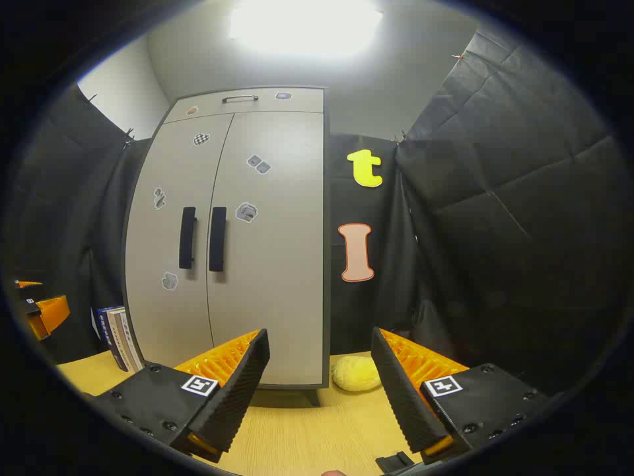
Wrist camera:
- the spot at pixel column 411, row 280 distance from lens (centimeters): 95.1
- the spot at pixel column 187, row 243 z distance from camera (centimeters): 36.5
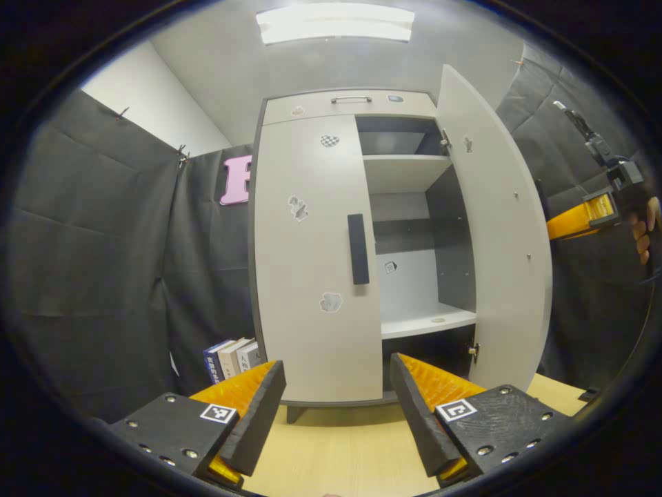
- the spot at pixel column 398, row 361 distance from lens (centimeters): 13.2
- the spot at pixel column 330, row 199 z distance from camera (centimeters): 50.3
